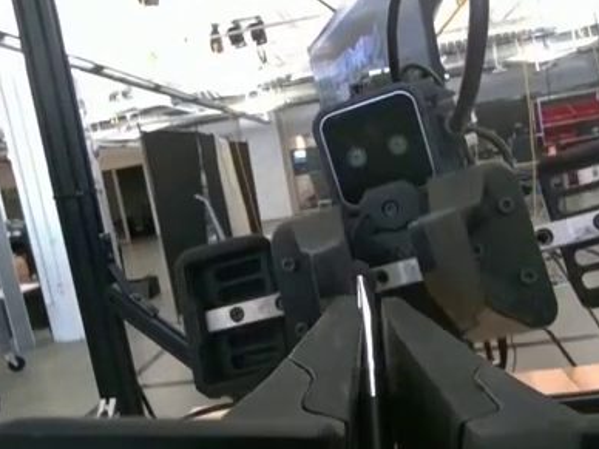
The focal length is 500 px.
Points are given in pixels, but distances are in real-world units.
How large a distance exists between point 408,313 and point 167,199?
3.446 m

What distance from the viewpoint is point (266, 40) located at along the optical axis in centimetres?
457.7

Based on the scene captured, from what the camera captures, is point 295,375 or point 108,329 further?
point 108,329

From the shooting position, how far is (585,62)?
424.9 centimetres

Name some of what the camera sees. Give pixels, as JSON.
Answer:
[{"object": "thin dark rod", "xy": [369, 355]}]

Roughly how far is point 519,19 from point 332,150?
4824mm

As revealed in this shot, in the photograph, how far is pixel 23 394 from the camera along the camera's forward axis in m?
3.143

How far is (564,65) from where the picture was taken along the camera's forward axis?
168.33 inches

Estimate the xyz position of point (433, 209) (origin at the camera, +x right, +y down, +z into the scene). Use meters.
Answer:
(0.047, -0.005, 0.172)

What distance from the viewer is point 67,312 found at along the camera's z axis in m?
3.918

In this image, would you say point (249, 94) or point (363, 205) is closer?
point (363, 205)

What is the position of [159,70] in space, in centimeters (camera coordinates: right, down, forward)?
(-129.1, -143.0, 468.2)

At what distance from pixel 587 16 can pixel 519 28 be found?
0.583m

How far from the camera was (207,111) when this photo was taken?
15.472 ft

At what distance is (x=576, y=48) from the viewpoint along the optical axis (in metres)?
4.249

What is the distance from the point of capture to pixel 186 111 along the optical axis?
4.728 m

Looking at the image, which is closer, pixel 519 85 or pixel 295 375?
pixel 295 375

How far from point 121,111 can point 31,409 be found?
277.3 centimetres
